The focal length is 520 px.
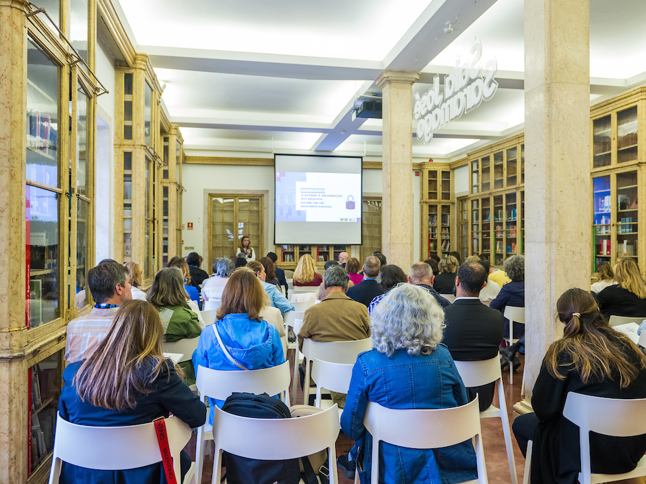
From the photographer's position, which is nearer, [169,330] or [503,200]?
[169,330]

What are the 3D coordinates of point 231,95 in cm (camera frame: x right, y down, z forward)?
(-167, -269, 948)

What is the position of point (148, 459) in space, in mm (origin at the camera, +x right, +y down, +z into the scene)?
(-590, 739, 1790)

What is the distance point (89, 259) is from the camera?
4012 millimetres

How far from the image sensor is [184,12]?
626 cm

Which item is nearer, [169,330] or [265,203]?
[169,330]

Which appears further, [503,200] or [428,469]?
[503,200]

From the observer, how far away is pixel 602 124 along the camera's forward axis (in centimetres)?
809

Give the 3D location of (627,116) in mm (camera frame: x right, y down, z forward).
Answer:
(4577, -1885, 7559)

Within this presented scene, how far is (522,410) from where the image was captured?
3.75 metres

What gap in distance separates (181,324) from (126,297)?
1.77ft

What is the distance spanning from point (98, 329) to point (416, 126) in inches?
191

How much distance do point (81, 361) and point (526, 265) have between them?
3068mm

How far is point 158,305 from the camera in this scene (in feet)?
11.1

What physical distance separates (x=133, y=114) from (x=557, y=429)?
5.94 meters

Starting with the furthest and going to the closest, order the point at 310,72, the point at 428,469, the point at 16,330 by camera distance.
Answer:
the point at 310,72, the point at 16,330, the point at 428,469

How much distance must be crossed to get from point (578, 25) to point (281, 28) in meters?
4.11

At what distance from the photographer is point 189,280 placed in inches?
250

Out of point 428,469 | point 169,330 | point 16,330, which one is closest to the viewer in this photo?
point 428,469

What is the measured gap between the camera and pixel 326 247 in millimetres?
13074

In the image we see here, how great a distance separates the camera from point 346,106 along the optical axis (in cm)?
920

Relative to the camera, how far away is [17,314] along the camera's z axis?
2506 millimetres

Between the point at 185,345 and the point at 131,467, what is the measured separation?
5.15 feet
